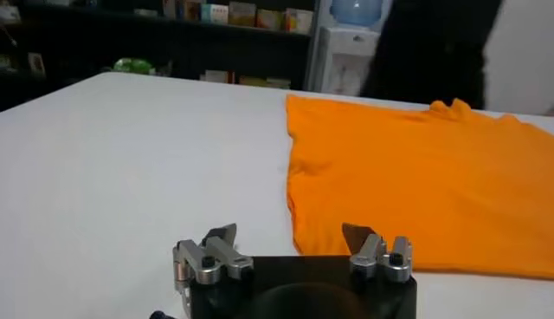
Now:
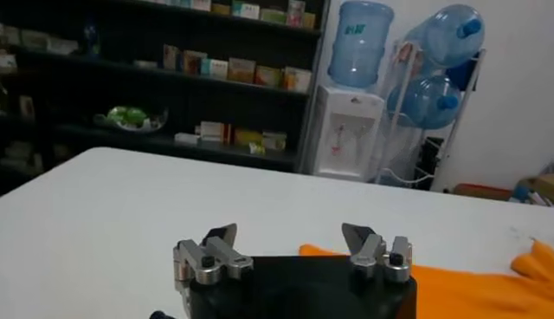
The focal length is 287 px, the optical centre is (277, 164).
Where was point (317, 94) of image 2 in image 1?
[319, 35]
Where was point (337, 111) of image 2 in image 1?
[339, 51]
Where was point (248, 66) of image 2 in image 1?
[248, 10]
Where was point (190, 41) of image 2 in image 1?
out of view
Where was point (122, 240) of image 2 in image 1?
[140, 128]
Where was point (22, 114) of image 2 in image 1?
[31, 70]
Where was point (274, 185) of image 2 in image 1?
[273, 98]
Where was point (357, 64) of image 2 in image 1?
[360, 0]
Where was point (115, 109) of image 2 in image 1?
[121, 61]
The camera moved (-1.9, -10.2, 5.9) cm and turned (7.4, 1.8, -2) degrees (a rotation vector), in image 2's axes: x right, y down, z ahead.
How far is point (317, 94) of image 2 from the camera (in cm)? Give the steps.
Match in image 1: (319, 35)
Lens distortion: small
With the camera's turn undone = (319, 35) rotated by (-7.4, -1.8, 2) degrees = (312, 79)
Shift in y = 79 - 94 = -15 px
Pixels from centre = 79 - 164 = -85 px
Depth = (focal length × move down - pixels from centre × move ahead) / shift = (287 × (-10.2) - (-85) × 5.9) / (-15) = (-2927.4 - (-501.5)) / (-15) = -2425.9 / (-15) = 161.7 cm
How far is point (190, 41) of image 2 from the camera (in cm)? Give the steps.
Match in image 1: out of view, so can't triangulate
Depth by eye ≈ 164.9 cm
